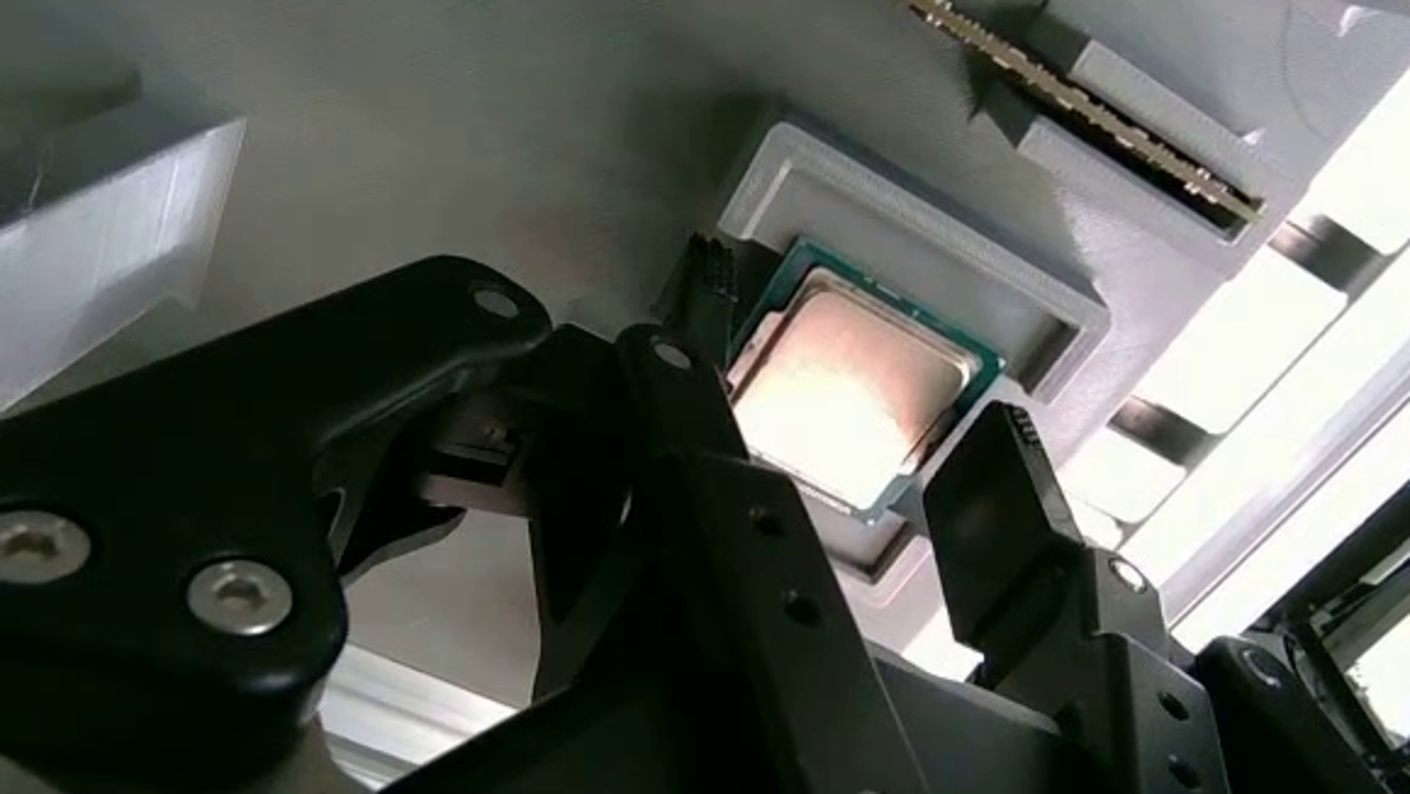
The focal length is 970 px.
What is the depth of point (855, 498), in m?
0.157
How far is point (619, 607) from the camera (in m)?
0.094
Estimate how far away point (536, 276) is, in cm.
15.2
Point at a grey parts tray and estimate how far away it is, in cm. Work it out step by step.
Position in the image: (863, 208)
Endpoints: (745, 166), (1092, 350)
Span in the image = √((1092 - 745)² + (350 - 166)²) = 393 px
Real span ≈ 5.8 cm
Distance = focal length · real span / span in the image = 970 · 5.8 / 393 = 14.3 cm
